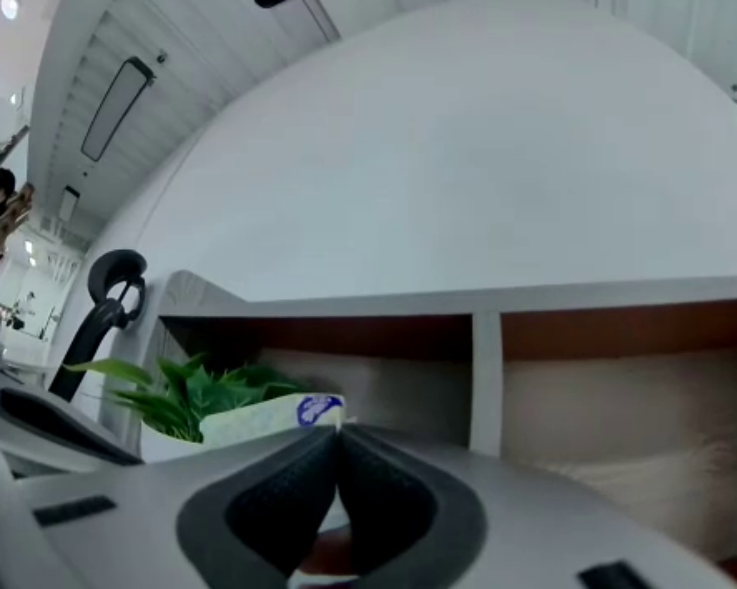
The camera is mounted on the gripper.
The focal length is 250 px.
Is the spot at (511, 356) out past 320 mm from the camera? No
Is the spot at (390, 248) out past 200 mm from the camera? Yes
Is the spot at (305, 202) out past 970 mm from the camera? No
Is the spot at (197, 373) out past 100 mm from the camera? Yes
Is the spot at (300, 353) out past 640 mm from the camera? No
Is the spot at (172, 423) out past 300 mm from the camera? No
